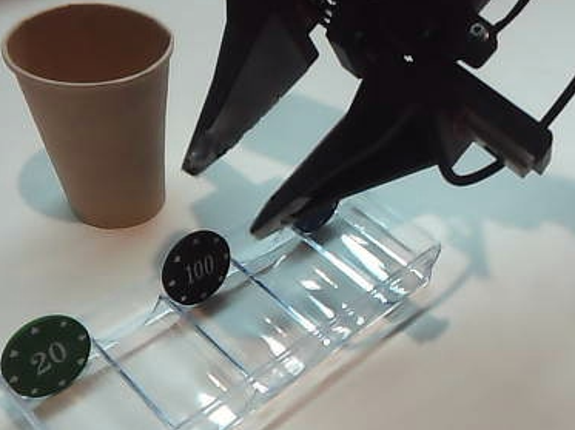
Give me the width of the tan paper cup, please. (Unit: cm) A rough figure will do. Answer in JSON.
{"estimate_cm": 7}

